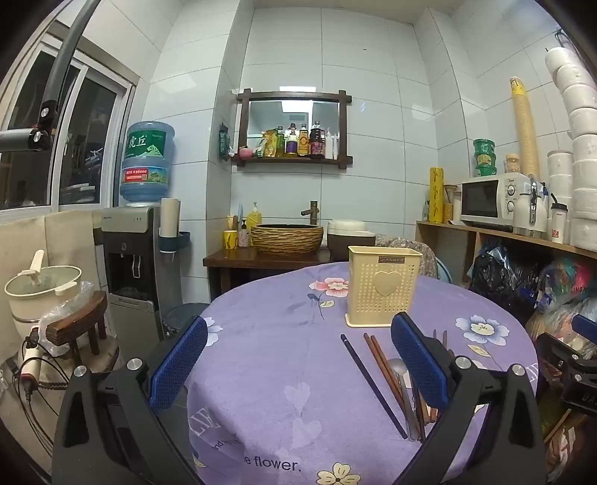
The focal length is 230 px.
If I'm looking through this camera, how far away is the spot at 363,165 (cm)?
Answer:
140.3
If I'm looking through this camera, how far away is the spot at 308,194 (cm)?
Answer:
143.4
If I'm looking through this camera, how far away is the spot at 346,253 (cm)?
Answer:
100.7
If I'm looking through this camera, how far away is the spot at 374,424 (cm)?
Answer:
19.3
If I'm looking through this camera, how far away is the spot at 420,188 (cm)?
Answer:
142.3
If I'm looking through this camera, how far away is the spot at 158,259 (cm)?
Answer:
86.6
